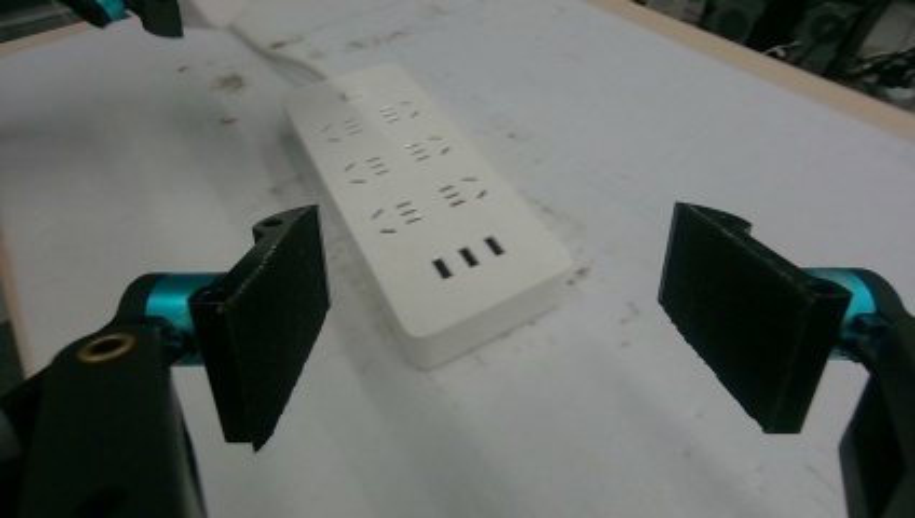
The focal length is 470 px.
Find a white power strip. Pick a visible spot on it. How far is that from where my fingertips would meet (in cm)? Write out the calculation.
Where the fingertips would meet: pixel (494, 285), depth ≈ 11.2 cm
White power strip: pixel (465, 257), depth ≈ 22.1 cm
Forward = object depth - fingertip depth = 22.1 - 11.2 = 10.9 cm
Right of the fingertips ≈ -0.5 cm
Down from the fingertips ≈ -0.7 cm
Straight-line distance = √(forward² + right² + down²) = √(10.9² + (-0.5)² + (-0.7)²) = 10.9 cm
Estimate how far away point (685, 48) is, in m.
0.41
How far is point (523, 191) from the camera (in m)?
0.29
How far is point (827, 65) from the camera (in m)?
1.35
